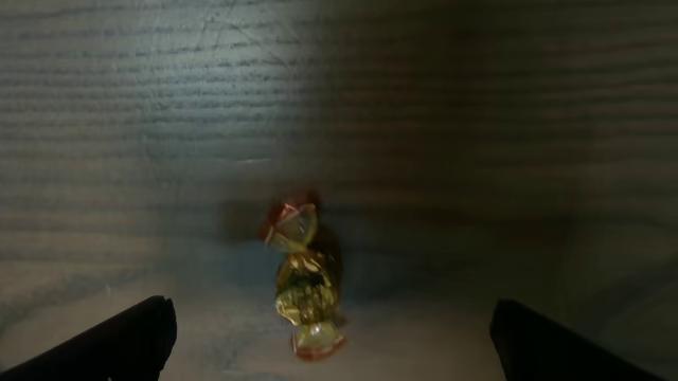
Operator: How far does the camera sit from the gold-wrapped candy at (292,232)?
A: 36 mm
B: 107 mm
C: 62 mm
D: 184 mm
Robot: B
Operator: Before grasping the gold-wrapped candy at (292,232), what lateral and vertical alignment move is needed?
Robot: left: 14 mm, then up: 13 mm
